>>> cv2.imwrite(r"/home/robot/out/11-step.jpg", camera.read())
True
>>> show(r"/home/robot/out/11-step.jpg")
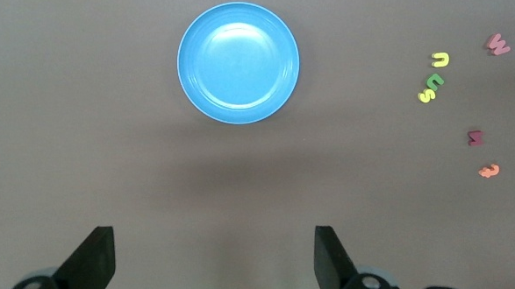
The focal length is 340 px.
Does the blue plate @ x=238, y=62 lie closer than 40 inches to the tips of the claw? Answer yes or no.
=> yes
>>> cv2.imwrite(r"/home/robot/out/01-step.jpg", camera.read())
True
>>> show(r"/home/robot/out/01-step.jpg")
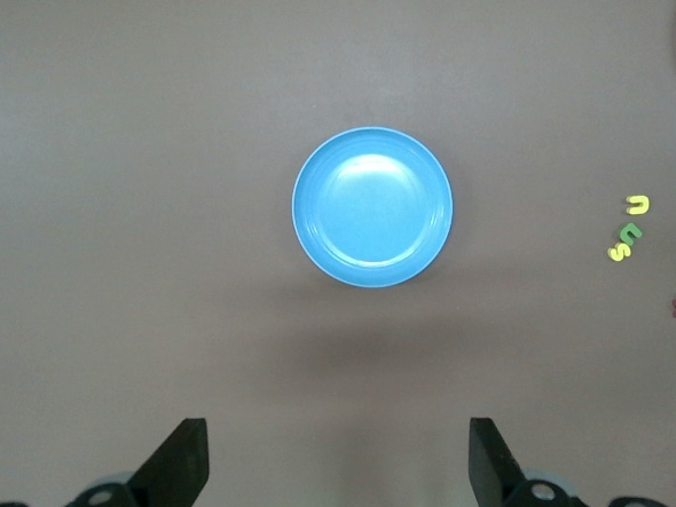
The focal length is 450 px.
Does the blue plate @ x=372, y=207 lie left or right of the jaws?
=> right
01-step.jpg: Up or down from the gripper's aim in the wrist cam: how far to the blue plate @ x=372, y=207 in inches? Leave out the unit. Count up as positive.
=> 3.7
